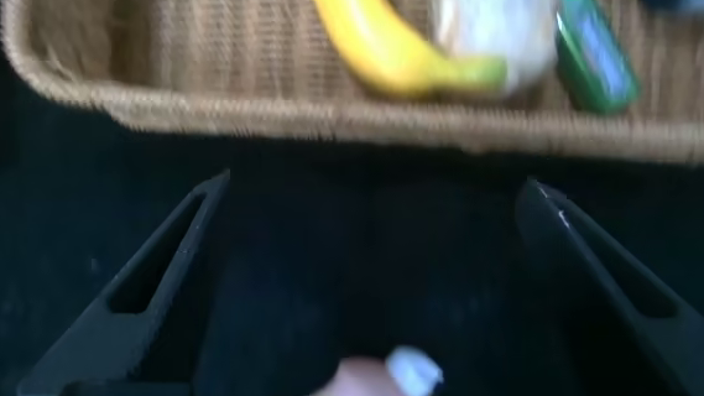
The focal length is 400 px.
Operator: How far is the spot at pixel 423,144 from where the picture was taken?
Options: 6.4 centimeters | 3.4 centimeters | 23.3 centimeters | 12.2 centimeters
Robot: 23.3 centimeters
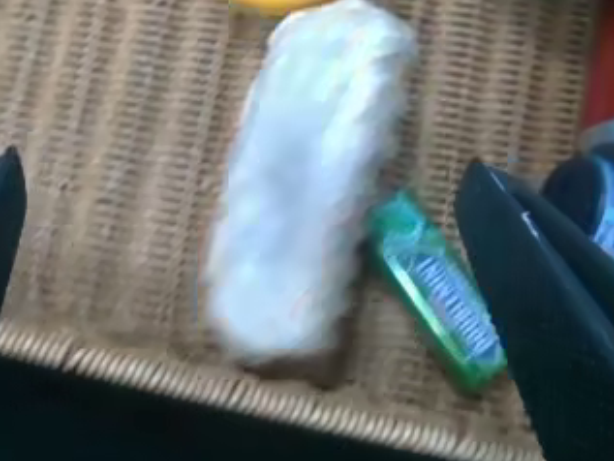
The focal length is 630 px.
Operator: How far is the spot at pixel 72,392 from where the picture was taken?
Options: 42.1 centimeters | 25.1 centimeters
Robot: 25.1 centimeters
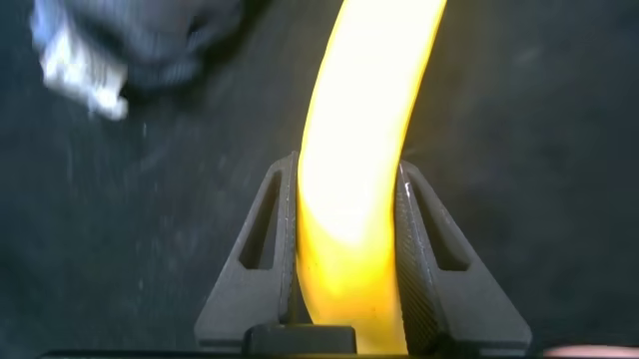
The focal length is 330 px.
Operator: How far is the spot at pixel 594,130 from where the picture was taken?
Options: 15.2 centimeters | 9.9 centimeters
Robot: 15.2 centimeters
